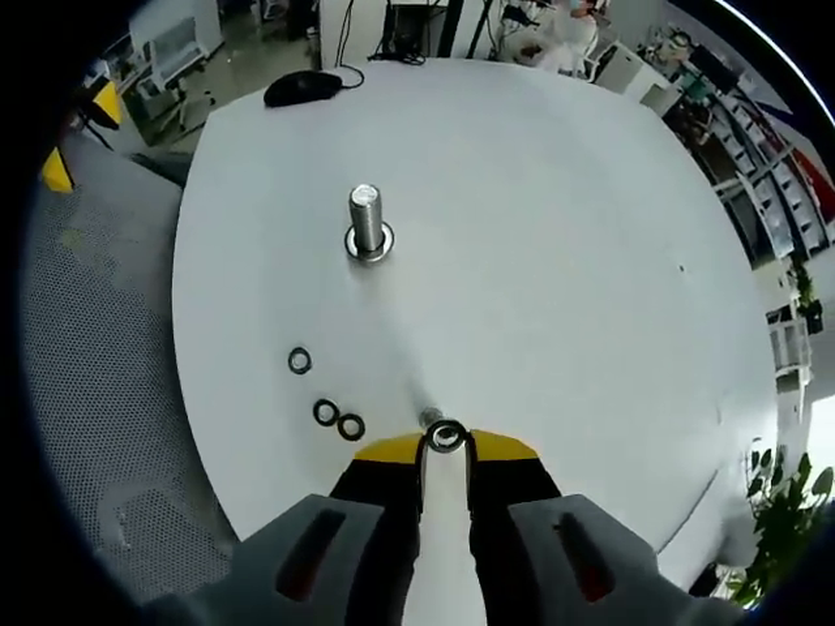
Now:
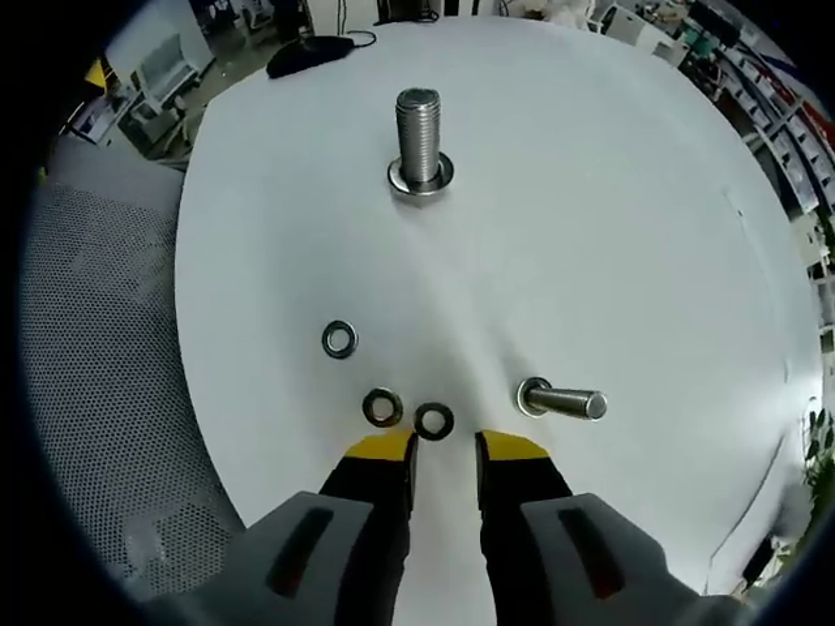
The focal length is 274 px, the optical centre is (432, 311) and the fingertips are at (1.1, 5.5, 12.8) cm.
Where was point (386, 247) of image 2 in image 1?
[339, 296]
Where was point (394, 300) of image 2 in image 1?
[341, 336]
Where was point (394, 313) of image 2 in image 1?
[340, 346]
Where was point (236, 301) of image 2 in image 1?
[222, 324]
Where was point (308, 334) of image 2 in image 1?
[276, 355]
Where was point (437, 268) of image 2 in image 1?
[375, 316]
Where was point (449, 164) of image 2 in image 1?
[393, 234]
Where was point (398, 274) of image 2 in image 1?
[346, 318]
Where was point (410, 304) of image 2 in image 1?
[352, 340]
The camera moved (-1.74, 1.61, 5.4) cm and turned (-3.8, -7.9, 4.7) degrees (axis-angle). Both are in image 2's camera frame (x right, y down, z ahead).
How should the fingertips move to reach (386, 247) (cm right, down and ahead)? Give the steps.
Same point in image 1: (339, 296)
Lens distortion: small
Without the rotation = (339, 296) rotated by (3.8, 7.9, -4.7) degrees = (378, 284)
Shift in y = 284 - 247 = 37 px
Pixels from centre = 284 - 311 = -27 px
Depth = (focal length * move down - pixels from centre * move ahead) / shift = (274 * 1.61 - (-27) * 5.4) / 37 = (441.14 - (-145.8)) / 37 = 586.94 / 37 = 15.9 cm
Right of the camera = (x - centre x) * depth / focal length = (386 - 432) * 15.9 / 274 = -2.7 cm
Down from the camera = (y - centre y) * depth / focal length = (247 - 311) * 15.9 / 274 = -3.7 cm
Offset = (right, down, depth) - fingertips = (-2.7, -3.7, 15.9) - (1.1, 5.5, 12.8) = (-3.8, -9.2, 3.1) cm
Between the fingers? no
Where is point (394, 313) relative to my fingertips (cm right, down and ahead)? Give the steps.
Same point in image 1: (340, 346)
Lens distortion: too large to triangulate
Estimated depth ≈ 14.2 cm
Right of the camera = (x - centre x) * depth / focal length = (394 - 432) * 14.2 / 274 = -2.0 cm
Down from the camera = (y - centre y) * depth / focal length = (313 - 311) * 14.2 / 274 = 0.1 cm
Offset = (right, down, depth) - fingertips = (-2.0, 0.1, 14.2) - (1.1, 5.5, 12.8) = (-3.1, -5.4, 1.4) cm
Between the fingers? no
